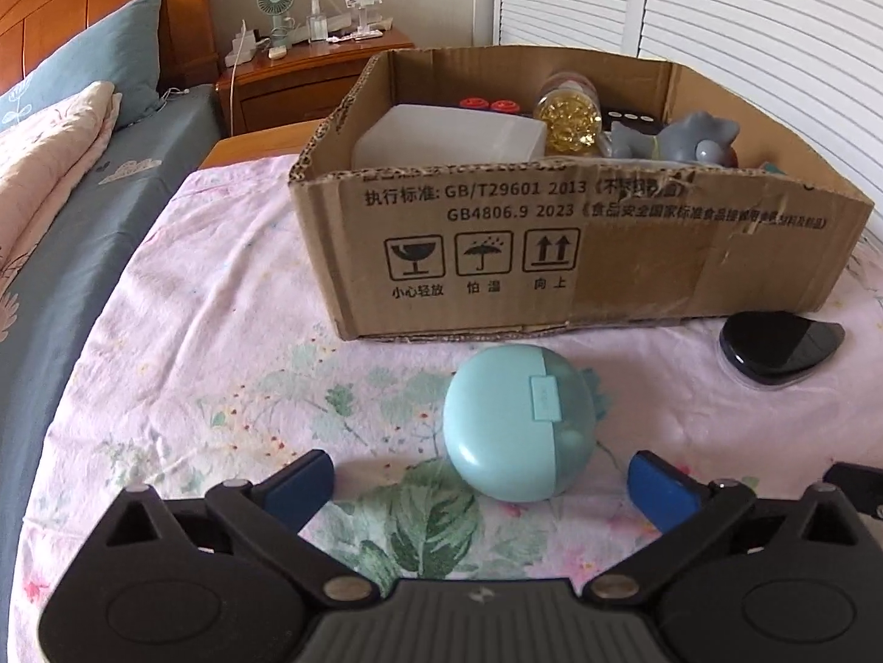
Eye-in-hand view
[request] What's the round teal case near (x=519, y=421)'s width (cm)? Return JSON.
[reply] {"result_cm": 5}
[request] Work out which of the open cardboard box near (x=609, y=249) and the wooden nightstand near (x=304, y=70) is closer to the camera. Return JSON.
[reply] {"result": "open cardboard box"}
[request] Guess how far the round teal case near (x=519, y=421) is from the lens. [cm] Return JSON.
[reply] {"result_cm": 14}
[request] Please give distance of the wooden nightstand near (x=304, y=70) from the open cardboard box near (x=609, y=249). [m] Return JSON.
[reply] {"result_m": 0.98}
